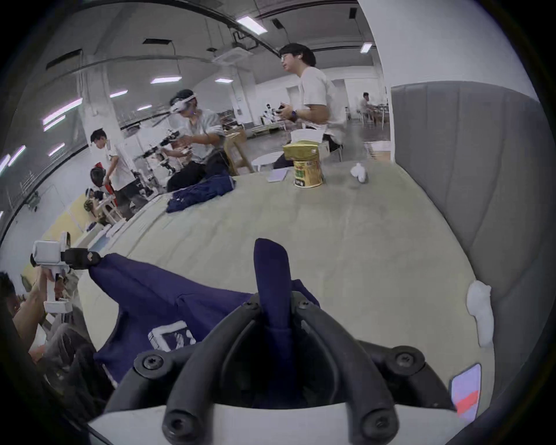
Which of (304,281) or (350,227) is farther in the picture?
(350,227)

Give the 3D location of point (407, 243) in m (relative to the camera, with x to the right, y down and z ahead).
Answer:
(0.302, 0.048, 0.307)

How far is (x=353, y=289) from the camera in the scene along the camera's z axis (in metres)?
0.27

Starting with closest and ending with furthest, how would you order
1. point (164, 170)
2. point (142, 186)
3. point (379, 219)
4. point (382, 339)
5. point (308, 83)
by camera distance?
point (382, 339) < point (379, 219) < point (308, 83) < point (142, 186) < point (164, 170)

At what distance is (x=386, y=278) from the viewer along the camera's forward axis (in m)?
0.27

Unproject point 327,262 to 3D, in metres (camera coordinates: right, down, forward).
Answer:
(0.105, 0.085, 0.338)

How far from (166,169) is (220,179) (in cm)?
404.2

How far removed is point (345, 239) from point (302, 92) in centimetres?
98.5

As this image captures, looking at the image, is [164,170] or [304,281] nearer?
[304,281]

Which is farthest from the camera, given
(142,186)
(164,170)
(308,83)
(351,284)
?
(164,170)

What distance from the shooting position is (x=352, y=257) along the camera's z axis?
329 millimetres

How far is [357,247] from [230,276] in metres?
0.30

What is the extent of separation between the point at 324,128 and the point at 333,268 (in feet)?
3.11

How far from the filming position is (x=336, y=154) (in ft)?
3.65

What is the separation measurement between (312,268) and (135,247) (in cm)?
82.8

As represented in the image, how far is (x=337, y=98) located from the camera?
79.7 cm

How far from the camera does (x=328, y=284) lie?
295 mm

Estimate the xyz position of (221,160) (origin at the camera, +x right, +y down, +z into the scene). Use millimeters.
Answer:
(-480, -524, 1290)

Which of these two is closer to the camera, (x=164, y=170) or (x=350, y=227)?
(x=350, y=227)

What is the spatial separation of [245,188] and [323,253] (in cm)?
55.2

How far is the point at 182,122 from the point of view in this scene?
1.13m

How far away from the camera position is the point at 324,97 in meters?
0.78

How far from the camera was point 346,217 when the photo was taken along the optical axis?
1.429 feet
